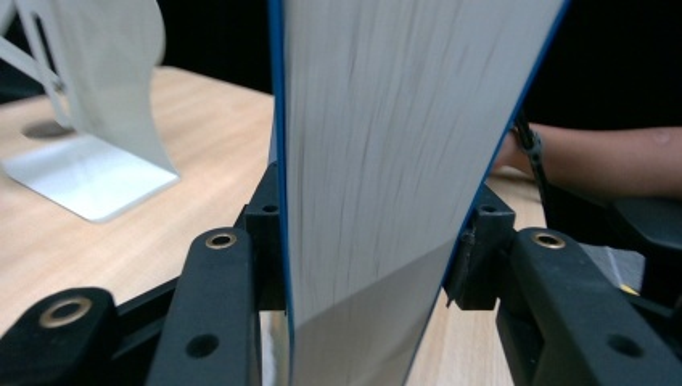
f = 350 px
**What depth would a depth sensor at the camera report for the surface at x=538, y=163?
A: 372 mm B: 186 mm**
A

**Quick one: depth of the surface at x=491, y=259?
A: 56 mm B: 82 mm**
B

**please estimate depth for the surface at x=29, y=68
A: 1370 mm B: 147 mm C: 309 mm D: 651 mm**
C

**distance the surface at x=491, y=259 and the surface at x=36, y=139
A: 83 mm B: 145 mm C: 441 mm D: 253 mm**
C

